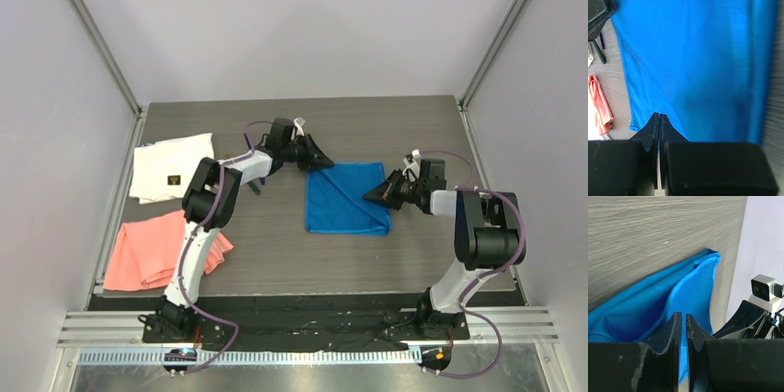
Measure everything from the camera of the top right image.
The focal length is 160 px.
> Check whether the end effector's approach axis comes within 3.5 centimeters of the napkin at <703, 61>. Write 1 for yes and 0 for no.
0
> Estimate the left/right move needed to align the gripper with the purple utensil at <601, 41>.
Left by 14.5 centimeters
> how much further forward from the fingertips to the purple utensil at <601, 41>
About 26.5 centimeters
> What's the camera's distance to the napkin at <703, 61>?
About 13.6 centimeters
